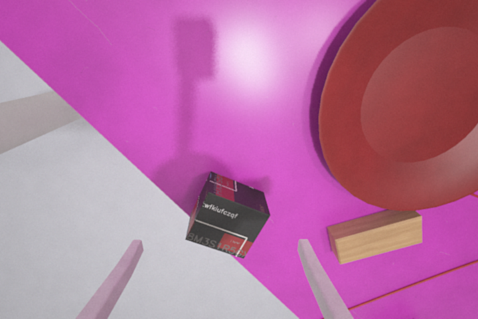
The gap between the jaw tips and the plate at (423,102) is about 9 in.
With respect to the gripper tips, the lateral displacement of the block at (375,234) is 6 in right.
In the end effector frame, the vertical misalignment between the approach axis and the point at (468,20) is 6 in up.
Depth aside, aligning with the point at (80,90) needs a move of 5 in left and 3 in up.
